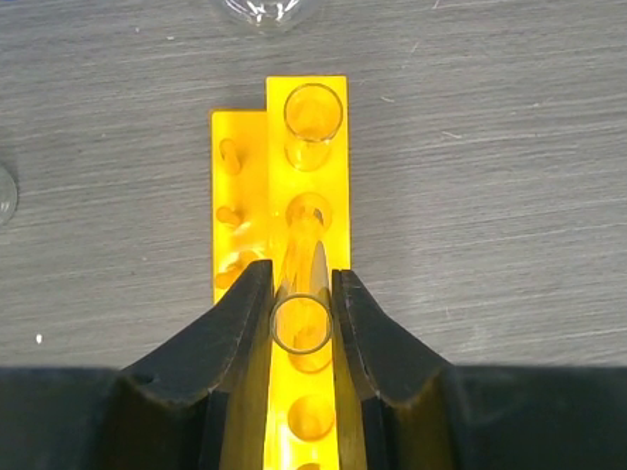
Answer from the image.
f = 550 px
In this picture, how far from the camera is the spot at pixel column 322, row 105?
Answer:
0.197 meters
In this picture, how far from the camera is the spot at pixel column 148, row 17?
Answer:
0.346 meters
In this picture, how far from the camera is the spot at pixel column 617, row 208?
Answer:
0.360 meters
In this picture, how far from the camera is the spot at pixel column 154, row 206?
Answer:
0.346 meters
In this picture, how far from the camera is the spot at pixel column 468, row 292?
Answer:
0.356 meters
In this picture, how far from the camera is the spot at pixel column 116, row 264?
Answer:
0.345 meters
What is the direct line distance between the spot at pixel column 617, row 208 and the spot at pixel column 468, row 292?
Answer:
0.114 meters
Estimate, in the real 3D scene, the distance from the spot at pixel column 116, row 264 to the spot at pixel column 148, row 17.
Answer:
0.158 meters
